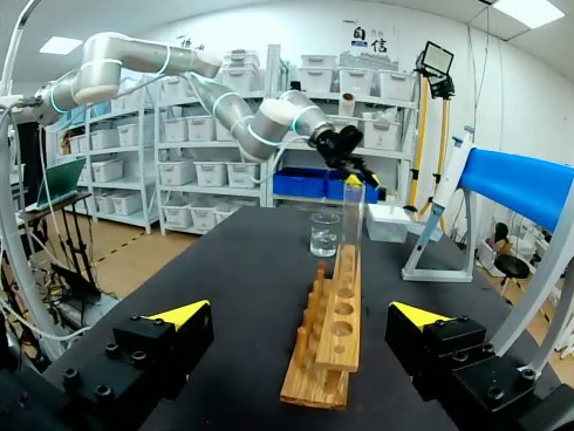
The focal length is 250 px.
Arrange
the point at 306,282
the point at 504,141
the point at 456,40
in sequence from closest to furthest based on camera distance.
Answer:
the point at 306,282 < the point at 456,40 < the point at 504,141

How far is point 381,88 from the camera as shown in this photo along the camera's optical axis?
1624 mm

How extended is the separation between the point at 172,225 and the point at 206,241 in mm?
2034

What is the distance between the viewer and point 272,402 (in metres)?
0.203

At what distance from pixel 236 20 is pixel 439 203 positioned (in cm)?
294.2

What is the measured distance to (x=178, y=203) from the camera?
255.6cm

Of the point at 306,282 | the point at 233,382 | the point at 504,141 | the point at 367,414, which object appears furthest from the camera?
the point at 504,141

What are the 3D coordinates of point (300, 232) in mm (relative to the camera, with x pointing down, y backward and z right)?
(45, -665, 36)

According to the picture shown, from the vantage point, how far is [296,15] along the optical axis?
199.1 centimetres

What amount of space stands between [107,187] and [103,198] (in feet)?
1.308

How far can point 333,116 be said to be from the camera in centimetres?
168.8

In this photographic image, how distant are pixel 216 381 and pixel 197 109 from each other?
277.3cm

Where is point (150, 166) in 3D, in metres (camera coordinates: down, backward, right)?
(-0.607, -2.712, -1.708)

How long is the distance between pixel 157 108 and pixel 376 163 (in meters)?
2.270

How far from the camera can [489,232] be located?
7.041 feet

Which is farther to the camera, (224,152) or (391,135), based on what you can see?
(224,152)

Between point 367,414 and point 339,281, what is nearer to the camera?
point 367,414

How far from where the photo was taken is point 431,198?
1.846 meters

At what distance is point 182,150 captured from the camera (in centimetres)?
266.1

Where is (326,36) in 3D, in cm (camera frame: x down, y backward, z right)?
(-182.2, -201.5, 36.9)

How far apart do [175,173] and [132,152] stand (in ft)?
4.174

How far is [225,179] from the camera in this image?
224.7 centimetres

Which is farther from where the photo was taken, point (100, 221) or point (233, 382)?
point (100, 221)
